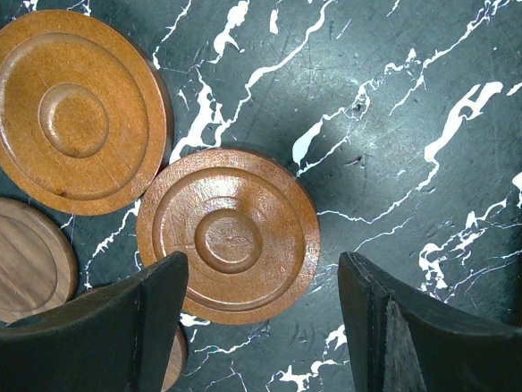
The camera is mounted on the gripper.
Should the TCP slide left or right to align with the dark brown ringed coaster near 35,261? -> left
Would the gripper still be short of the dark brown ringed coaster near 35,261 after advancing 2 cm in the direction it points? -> yes
